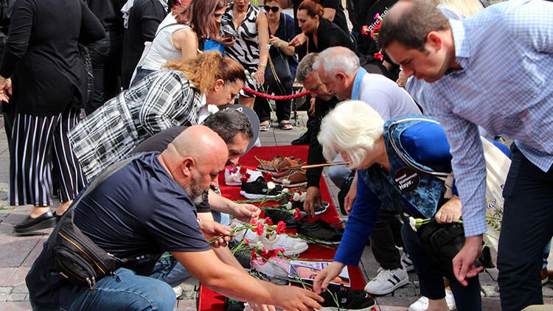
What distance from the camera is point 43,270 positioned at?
7.95 ft

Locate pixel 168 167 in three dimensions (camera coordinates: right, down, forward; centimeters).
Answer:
(-47, 5, 243)

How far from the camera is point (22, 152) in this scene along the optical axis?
435 cm

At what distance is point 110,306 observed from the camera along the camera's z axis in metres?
2.39

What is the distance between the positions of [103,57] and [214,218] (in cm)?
341

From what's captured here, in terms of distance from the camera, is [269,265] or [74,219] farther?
[269,265]

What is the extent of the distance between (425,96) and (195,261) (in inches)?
48.4

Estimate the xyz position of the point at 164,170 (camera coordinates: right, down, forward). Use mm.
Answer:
(-479, 65, 2398)

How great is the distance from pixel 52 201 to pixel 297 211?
2128 millimetres

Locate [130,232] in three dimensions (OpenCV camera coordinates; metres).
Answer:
(-0.61, 0.32, 2.34)

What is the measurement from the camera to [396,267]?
3531mm

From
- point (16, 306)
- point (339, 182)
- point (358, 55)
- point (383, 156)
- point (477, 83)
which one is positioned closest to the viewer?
point (477, 83)

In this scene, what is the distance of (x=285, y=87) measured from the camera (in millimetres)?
7383

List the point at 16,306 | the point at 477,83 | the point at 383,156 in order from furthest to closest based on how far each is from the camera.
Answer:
the point at 16,306, the point at 383,156, the point at 477,83

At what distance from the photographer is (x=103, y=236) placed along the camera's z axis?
7.71ft

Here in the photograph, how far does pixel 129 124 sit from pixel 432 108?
2057 millimetres

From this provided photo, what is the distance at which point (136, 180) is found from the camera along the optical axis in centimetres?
235

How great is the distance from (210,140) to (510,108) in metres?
1.20

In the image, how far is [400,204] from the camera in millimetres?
2785

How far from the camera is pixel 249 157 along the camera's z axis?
627 centimetres

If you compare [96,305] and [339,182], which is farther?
[339,182]

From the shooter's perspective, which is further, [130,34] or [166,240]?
[130,34]

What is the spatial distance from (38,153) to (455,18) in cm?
333
